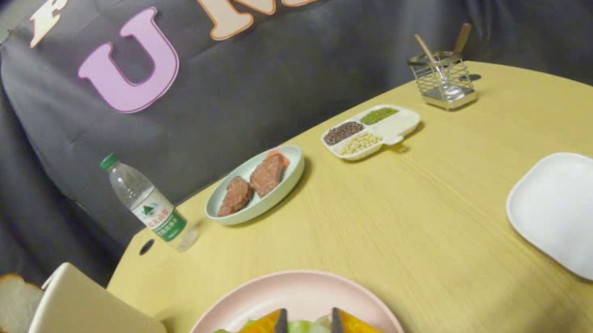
### Guess how far the round pink plate at x=294, y=294 is from the lens. Give it in centimetres. Round it. Don't use digits.
Twenty centimetres.

### nearer the camera? the surface at x=295, y=205 or the surface at x=334, y=106
The surface at x=295, y=205.

### Farther one, the surface at x=408, y=217 or the surface at x=482, y=216?
The surface at x=408, y=217.

### Estimate how far from the lens the surface at x=338, y=45 is. Give it in centimetres. Round it. Don't use digits.
Sixty-six centimetres.

### How far away from the viewer does the surface at x=434, y=63 sit? Give it in centimetres. Round it. Don't use digits.
Thirty-eight centimetres.

### Under 100 centimetres from the camera, the surface at x=193, y=116?
Yes.

